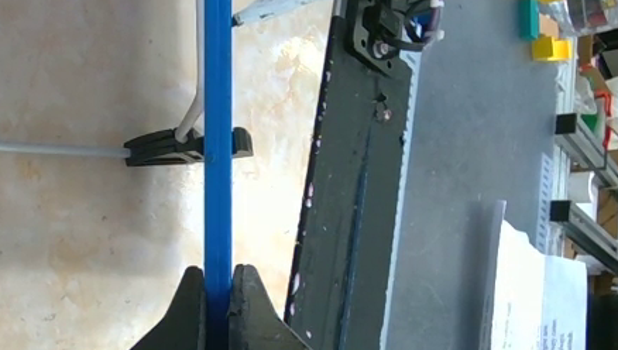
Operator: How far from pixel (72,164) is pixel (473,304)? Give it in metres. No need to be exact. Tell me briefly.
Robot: About 0.48 metres apart.
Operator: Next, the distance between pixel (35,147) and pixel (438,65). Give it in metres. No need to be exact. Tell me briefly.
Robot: Straight line: 0.43 metres.
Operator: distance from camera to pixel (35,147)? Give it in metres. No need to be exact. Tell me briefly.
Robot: The camera is 0.27 metres from pixel (35,147).
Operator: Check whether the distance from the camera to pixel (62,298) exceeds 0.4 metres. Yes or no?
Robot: No.
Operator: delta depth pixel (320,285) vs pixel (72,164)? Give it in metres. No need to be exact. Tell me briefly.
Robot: Pixel (320,285) sits 0.16 metres further back.
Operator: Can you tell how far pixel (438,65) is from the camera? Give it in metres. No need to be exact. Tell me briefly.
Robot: Somewhere near 0.62 metres.
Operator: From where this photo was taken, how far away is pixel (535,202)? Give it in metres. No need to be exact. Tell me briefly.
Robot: Estimated at 0.82 metres.
